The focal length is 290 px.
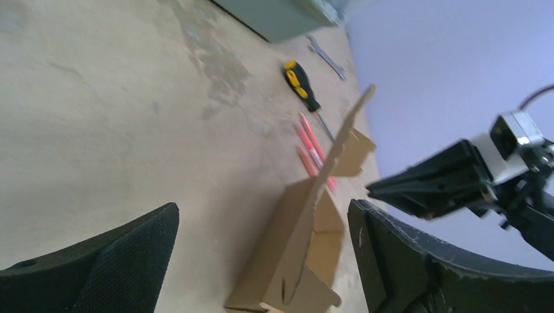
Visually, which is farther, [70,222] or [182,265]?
[182,265]

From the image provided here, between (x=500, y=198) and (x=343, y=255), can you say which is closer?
(x=500, y=198)

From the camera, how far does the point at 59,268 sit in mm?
70

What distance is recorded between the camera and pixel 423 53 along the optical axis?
745mm

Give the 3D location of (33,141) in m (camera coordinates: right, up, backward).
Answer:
(-0.152, 0.009, -0.183)

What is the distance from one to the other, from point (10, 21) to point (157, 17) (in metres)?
0.119

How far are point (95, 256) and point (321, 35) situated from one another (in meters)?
0.648

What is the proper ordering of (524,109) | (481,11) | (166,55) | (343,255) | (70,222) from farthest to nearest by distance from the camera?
(481,11) > (524,109) > (343,255) > (166,55) > (70,222)

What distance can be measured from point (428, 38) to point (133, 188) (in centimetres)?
79.0

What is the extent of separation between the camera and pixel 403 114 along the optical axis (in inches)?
30.56

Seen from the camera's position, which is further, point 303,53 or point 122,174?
point 303,53

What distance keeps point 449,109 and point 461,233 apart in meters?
0.309

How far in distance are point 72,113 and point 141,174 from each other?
0.211 ft

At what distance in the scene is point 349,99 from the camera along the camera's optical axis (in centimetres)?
70.1

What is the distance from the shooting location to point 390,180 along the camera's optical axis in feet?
1.151

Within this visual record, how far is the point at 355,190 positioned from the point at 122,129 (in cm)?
47.4

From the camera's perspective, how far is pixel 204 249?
26.7cm

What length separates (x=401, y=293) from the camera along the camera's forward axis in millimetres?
95

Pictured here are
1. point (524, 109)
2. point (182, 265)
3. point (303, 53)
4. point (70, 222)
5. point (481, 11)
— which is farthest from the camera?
point (481, 11)

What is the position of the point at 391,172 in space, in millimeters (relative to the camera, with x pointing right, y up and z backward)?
(315, -45, -794)

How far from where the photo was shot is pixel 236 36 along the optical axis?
0.381 meters

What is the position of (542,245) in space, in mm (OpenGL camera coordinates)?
(326, -110, -347)

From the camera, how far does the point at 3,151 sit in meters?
0.170
